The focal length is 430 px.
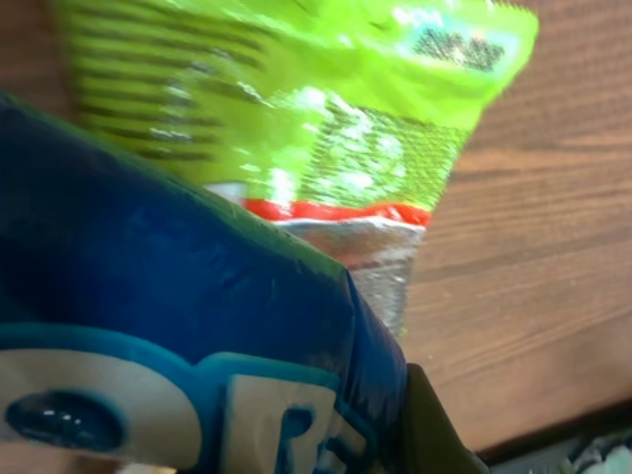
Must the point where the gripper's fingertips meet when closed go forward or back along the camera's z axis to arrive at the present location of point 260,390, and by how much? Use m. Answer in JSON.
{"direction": "back", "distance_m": 0.033}

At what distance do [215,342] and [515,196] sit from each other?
209 mm

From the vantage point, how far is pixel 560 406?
1.457ft

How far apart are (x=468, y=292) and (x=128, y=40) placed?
230mm

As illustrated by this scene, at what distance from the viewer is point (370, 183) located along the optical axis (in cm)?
16.3

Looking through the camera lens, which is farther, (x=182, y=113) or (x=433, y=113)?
(x=433, y=113)

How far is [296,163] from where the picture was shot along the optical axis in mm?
147

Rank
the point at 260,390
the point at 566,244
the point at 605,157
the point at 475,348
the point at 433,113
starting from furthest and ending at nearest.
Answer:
1. the point at 475,348
2. the point at 566,244
3. the point at 605,157
4. the point at 433,113
5. the point at 260,390

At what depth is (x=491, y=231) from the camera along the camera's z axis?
0.239 m

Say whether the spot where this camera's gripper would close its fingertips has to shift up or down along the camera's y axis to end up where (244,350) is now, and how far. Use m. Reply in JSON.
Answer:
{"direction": "up", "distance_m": 0.018}

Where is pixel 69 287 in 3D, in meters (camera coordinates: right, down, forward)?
(-0.032, 0.007, 0.056)

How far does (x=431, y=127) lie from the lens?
0.157 meters

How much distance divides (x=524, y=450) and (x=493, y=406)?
133 millimetres

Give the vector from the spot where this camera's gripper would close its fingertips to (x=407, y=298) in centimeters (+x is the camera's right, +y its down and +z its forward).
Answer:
(5.3, 0.2, 15.7)

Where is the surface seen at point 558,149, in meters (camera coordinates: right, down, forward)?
(0.125, -0.045, 0.215)

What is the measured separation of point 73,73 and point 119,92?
0.048ft

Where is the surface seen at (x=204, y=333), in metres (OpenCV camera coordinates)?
(-0.016, 0.014, 0.061)

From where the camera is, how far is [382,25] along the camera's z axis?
13.1 centimetres

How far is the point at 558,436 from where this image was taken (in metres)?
0.478

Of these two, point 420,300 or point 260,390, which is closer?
point 260,390

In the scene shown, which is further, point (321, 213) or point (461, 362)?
point (461, 362)

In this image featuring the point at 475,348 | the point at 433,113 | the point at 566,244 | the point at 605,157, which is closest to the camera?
the point at 433,113

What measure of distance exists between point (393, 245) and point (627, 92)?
14.1 cm

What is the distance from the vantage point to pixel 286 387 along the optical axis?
6.3 centimetres

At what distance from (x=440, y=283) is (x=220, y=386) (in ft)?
0.701

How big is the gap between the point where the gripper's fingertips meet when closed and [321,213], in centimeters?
8.0

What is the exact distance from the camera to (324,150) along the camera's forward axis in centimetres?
14.7
